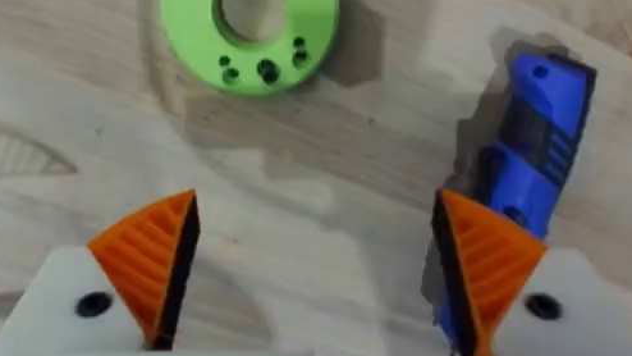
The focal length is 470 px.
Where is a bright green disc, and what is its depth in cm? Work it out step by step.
Location: (246, 67)
Edges: (164, 26), (335, 26)
Span in pixels = 335 - 164 = 171 px
Real span ≈ 8.6 cm
Distance from the camera = focal length · real span / span in pixels = 470 · 8.6 / 171 = 23.6 cm
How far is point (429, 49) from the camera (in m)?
0.261
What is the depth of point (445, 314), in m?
0.324
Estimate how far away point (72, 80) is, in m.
0.266
